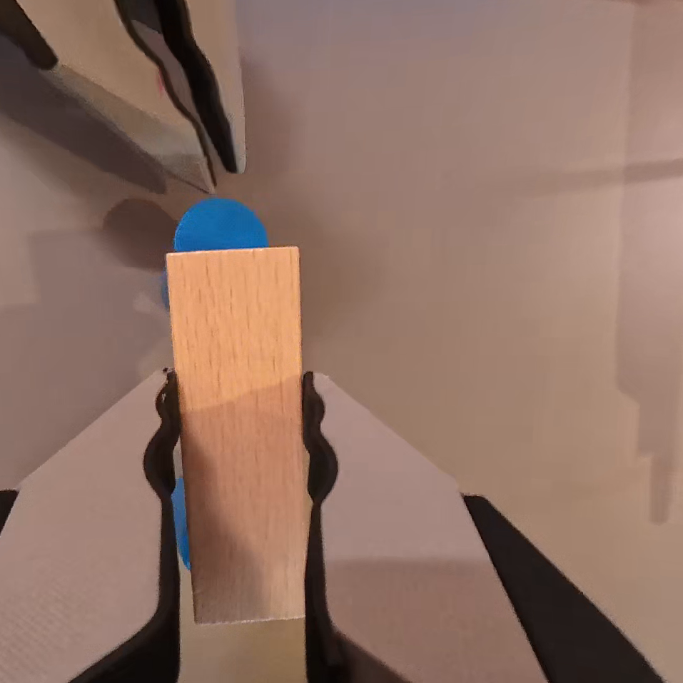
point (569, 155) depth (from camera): 12.3 in
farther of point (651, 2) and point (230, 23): point (651, 2)
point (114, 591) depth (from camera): 2.7 in
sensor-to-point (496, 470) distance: 11.1 in
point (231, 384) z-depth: 5.1 in
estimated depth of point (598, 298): 12.3 in
